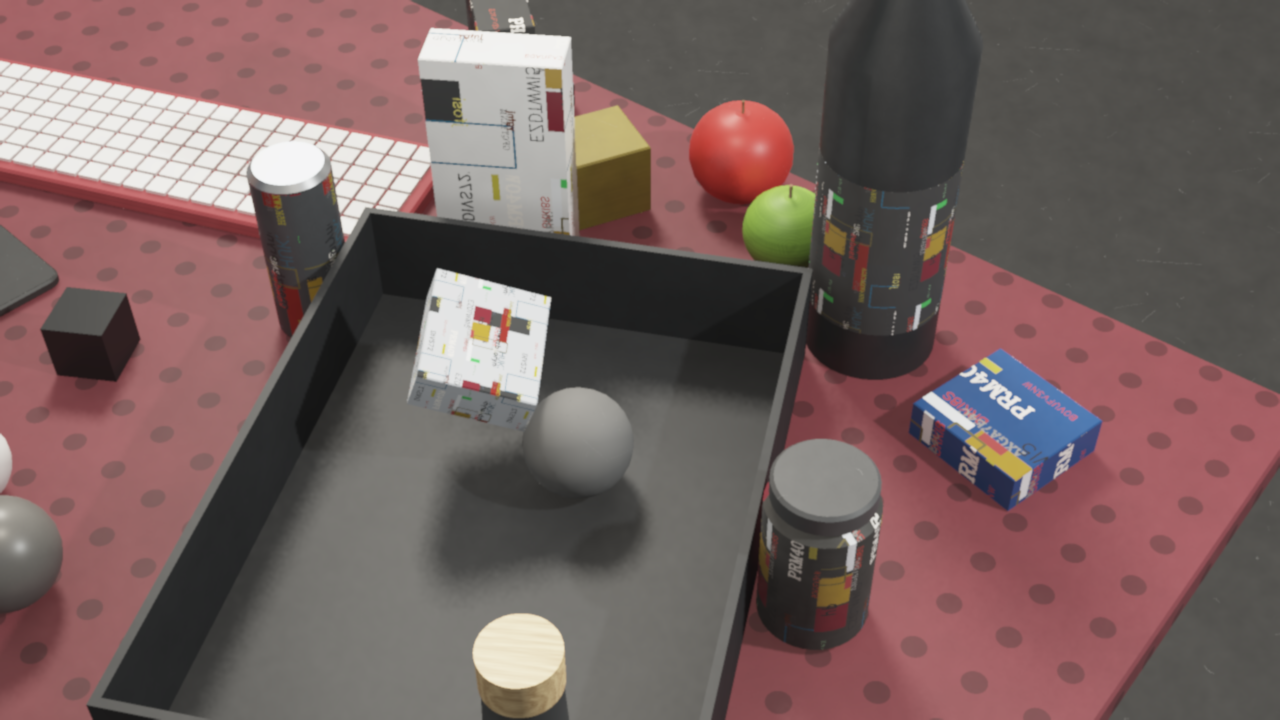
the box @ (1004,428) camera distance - 97.3 cm
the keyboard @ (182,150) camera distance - 120.4 cm
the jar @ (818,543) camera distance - 82.2 cm
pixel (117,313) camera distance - 103.9 cm
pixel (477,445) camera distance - 100.1 cm
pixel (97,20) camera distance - 136.9 cm
